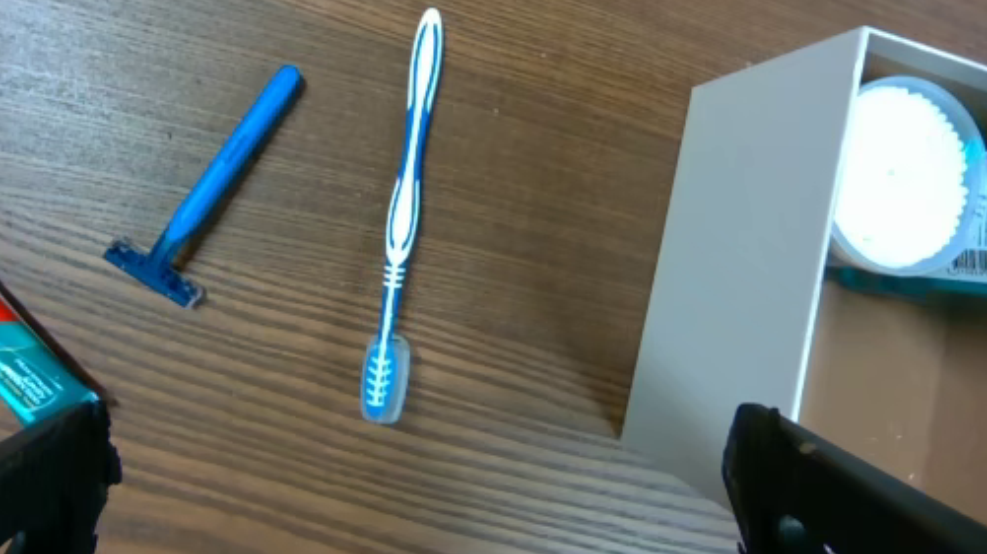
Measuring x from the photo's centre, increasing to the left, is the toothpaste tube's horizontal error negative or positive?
Positive.
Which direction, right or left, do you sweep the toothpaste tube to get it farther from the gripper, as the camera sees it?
Left.
